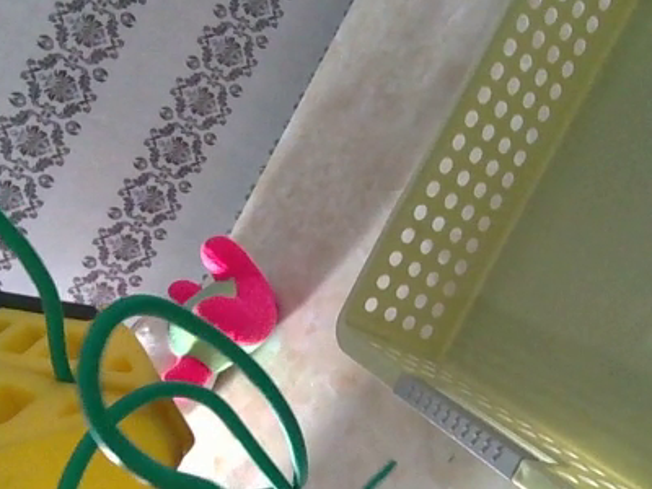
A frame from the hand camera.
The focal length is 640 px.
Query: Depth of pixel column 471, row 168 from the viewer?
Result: 14.8 in
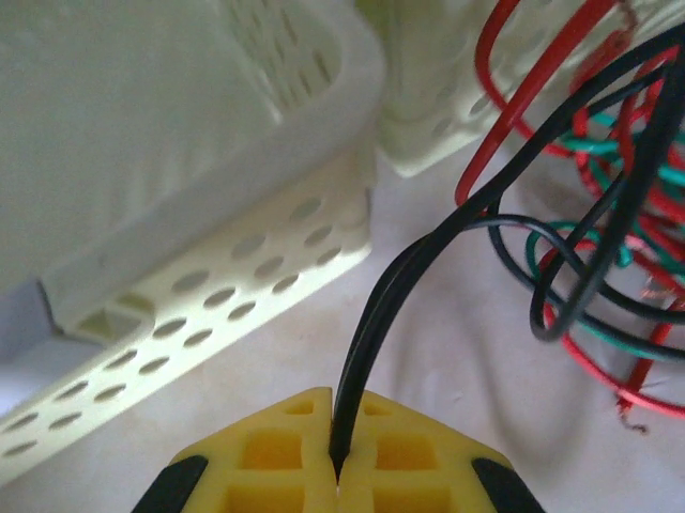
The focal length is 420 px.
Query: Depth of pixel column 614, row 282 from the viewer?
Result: 5.0 in
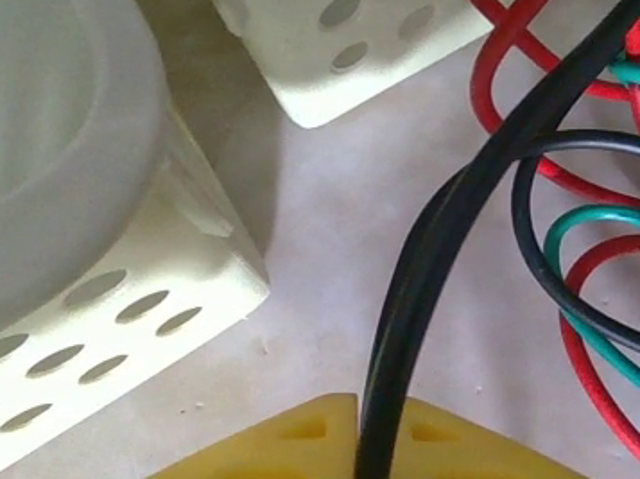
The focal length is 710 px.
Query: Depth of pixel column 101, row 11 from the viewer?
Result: 2.7 in
